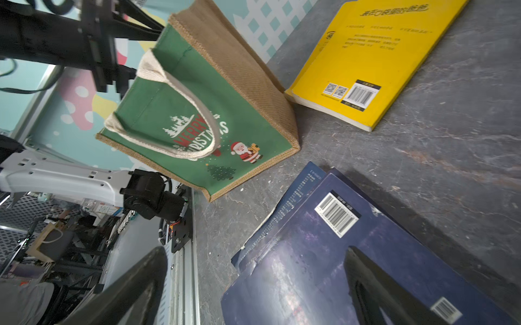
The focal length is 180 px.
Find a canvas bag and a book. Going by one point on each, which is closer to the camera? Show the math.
Canvas bag: at (203, 76), depth ≈ 23.4 cm
Book: at (353, 78), depth ≈ 26.3 cm
Compare the depths: 23.4 < 26.3
Answer: canvas bag
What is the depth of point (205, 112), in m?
0.245
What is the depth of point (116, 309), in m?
0.067
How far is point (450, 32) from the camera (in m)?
0.232
